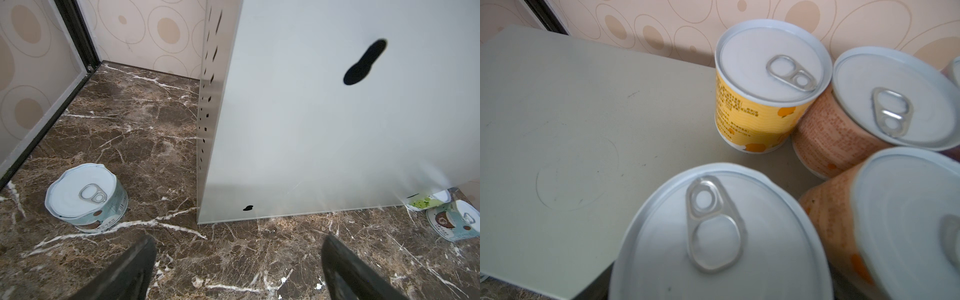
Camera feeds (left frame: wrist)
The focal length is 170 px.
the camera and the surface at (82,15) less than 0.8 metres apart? yes
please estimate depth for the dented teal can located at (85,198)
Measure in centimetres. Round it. 22 centimetres
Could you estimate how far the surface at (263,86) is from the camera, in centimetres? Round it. 9 centimetres
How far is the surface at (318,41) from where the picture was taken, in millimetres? 78 millimetres
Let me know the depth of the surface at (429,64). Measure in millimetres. 98 millimetres
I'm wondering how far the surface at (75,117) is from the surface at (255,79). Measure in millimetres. 431 millimetres
